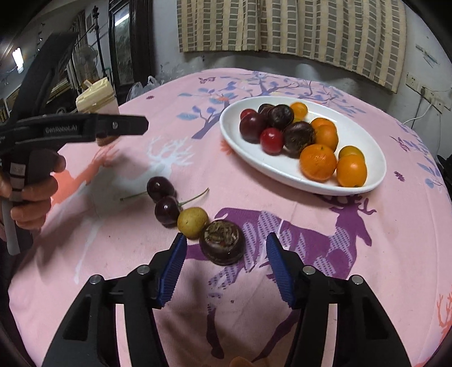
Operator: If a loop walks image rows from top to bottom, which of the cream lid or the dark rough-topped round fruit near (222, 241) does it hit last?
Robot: the dark rough-topped round fruit
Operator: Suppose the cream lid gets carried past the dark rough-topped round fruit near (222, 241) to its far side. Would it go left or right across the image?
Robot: right
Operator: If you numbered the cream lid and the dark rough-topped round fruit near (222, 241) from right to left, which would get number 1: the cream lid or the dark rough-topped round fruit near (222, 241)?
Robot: the dark rough-topped round fruit
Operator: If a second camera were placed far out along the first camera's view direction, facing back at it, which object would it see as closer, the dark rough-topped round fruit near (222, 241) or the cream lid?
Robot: the cream lid
